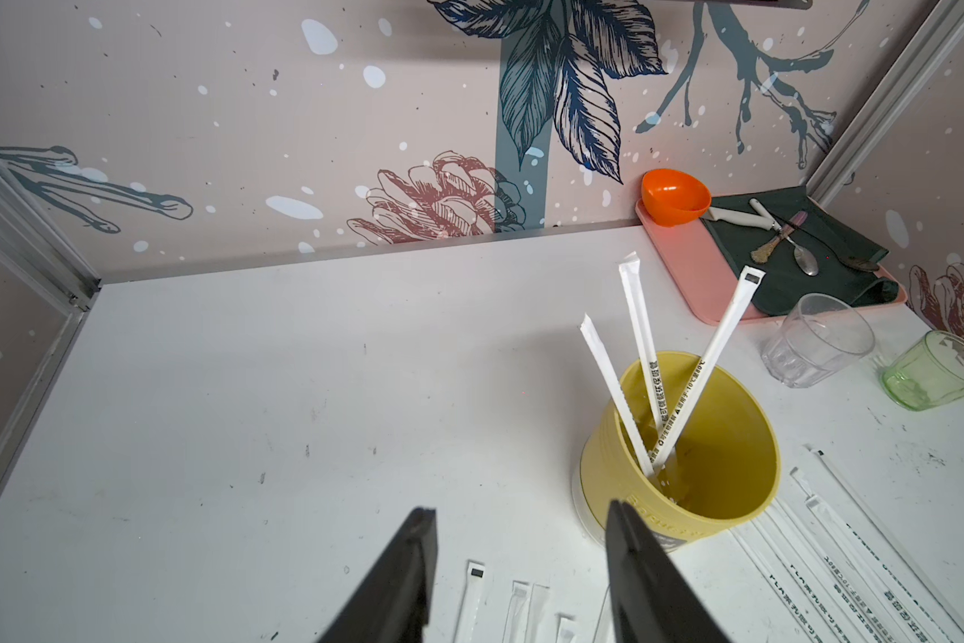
Input: how far till the fingertips are even with the container at (x=728, y=446)
Output: Roughly 16.3 cm
Input: Looking at this frame, should the TCP go left to align with the straw at (x=606, y=373)? Answer yes or no.
Output: No
Input: Project the fingertip-to-straw at (x=606, y=373) vector onto the approach axis: how long is it?
Output: Roughly 14.3 cm
Input: What's the lateral misalignment of the container at (x=728, y=446) relative to the jaws?
Output: Right: 16.5 cm
